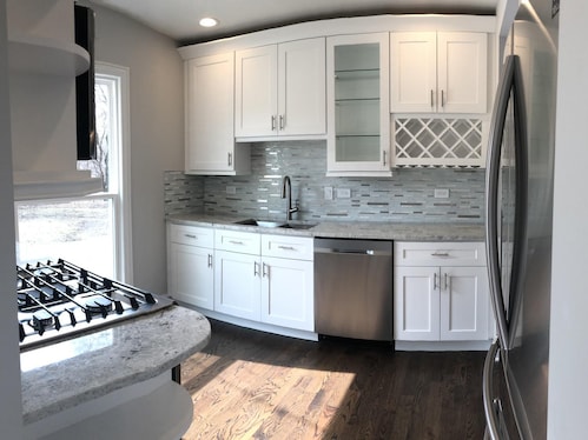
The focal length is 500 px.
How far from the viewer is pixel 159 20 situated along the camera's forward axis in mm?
4109

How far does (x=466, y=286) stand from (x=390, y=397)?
101 cm

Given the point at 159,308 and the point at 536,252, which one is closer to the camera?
the point at 536,252

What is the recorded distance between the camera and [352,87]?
3.89m

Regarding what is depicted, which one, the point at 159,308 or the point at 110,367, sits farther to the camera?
the point at 159,308

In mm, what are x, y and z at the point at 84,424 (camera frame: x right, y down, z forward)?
(-513, 500, 1222)

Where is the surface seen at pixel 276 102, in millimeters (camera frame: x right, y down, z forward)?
(-146, -963, 4142)

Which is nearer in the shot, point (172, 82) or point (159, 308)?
point (159, 308)

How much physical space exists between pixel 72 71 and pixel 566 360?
1.36m

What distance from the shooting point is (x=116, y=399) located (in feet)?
4.30

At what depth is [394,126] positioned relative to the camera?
12.4ft

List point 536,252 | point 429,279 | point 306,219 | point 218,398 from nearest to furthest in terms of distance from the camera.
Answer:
point 536,252 → point 218,398 → point 429,279 → point 306,219

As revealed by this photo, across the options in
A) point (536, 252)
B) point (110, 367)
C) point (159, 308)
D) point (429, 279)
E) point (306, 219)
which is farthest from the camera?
point (306, 219)

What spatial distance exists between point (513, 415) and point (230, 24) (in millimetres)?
3896

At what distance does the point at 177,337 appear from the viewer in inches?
55.2

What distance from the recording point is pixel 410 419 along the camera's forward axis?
268cm

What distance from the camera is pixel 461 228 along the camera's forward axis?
12.4 ft

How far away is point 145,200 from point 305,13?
2041 mm

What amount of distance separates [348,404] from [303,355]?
77 centimetres

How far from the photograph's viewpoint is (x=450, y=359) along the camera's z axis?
3504 millimetres

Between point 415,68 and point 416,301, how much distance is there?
1.68 metres

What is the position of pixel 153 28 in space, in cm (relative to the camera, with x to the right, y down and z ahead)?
(-120, -164, 431)

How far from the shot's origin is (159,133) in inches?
175
